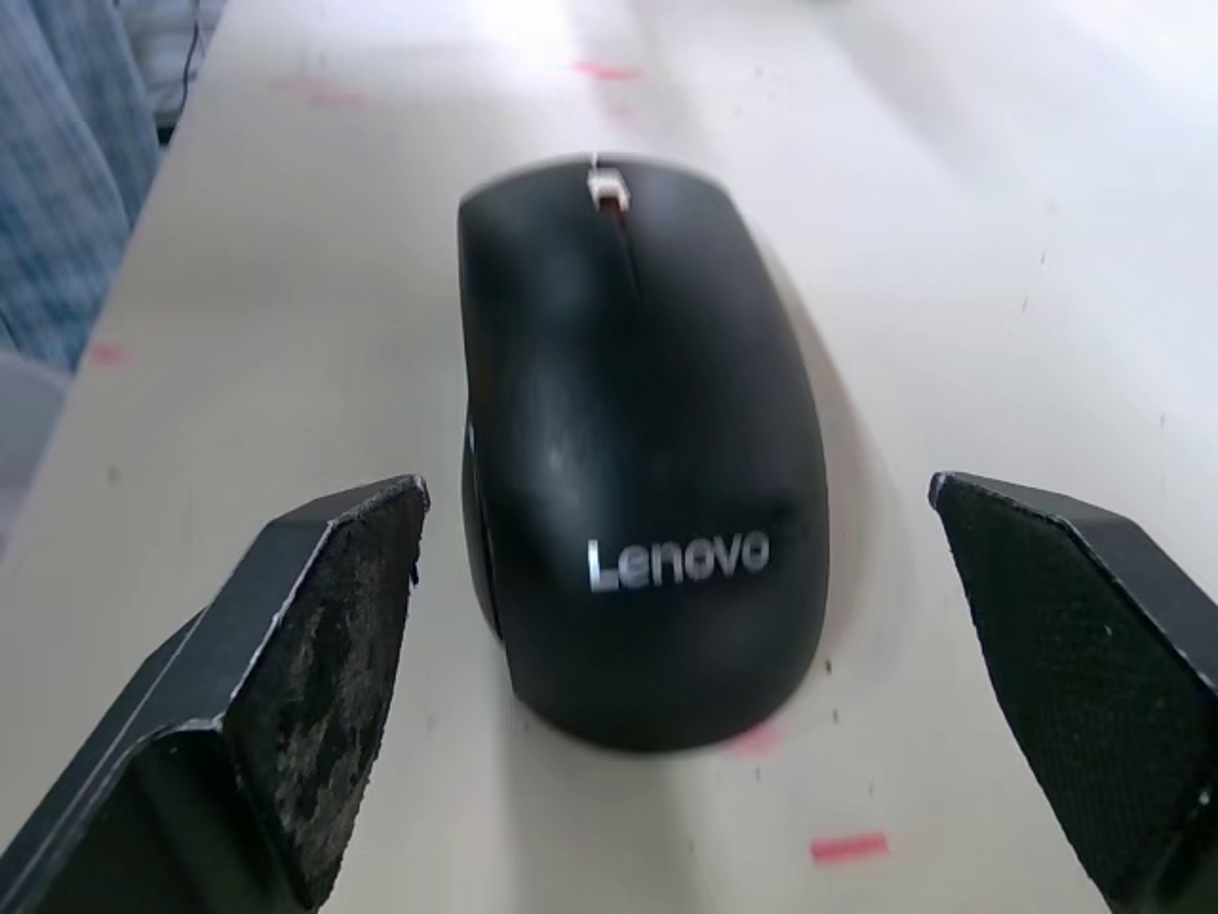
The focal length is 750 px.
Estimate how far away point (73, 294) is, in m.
0.655
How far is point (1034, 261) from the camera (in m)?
0.193
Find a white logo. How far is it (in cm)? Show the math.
Pixel: (644, 566)
Endpoints: (588, 567), (767, 556)
Size in the image = sqrt((767 - 588)^2 + (567 - 556)^2) = 179 px
Actual size ≈ 2.8 cm
Depth = focal length * actual size / size in the image = 750 * 2.8 / 179 = 11.7 cm
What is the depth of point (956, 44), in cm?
26.7
